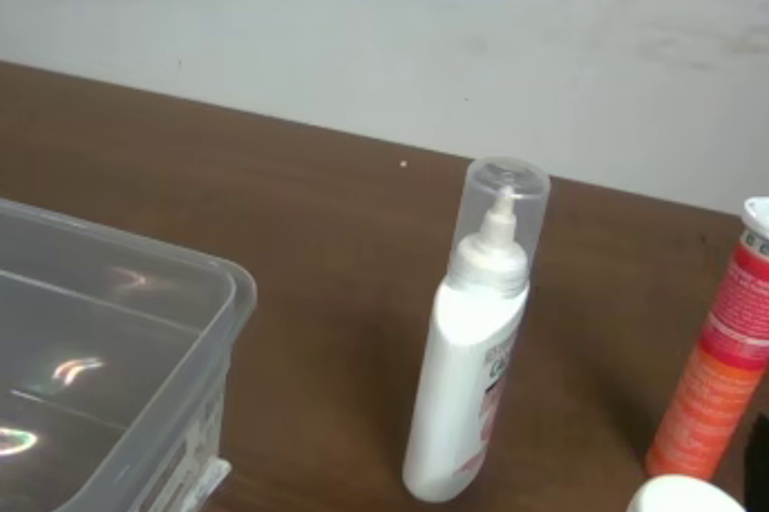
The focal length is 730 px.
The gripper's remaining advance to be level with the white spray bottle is 0.158 metres.
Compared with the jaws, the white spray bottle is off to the right.
